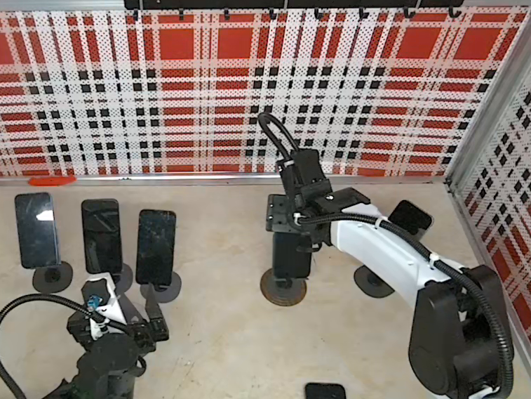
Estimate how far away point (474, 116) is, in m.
1.133
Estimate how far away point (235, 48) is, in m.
1.021
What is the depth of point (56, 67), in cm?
104.5
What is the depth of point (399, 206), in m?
0.964
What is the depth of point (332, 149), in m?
1.238
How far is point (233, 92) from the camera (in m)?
1.108
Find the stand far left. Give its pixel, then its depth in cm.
(48, 279), 105.2 cm
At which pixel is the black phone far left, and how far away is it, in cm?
(30, 209), 99.2 cm
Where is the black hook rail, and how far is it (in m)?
(408, 1), 0.894 m
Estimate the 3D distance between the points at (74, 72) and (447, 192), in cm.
90.1
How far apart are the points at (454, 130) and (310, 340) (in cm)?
61.1
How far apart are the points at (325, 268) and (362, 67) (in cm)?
41.8
